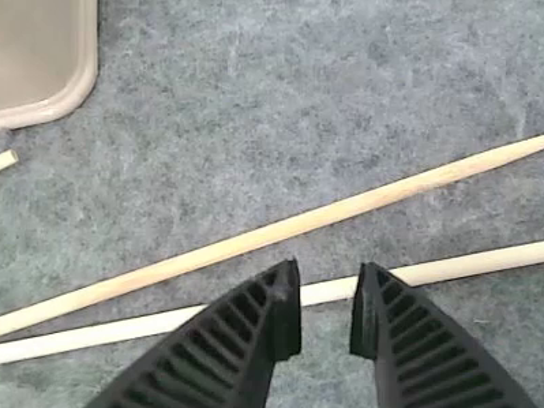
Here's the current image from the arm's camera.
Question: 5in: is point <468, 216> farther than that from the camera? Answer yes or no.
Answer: yes

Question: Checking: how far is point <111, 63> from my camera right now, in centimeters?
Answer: 22.4

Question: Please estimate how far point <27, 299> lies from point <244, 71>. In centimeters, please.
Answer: 9.8

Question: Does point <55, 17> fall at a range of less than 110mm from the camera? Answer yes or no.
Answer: no

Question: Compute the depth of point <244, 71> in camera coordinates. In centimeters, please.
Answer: 21.0

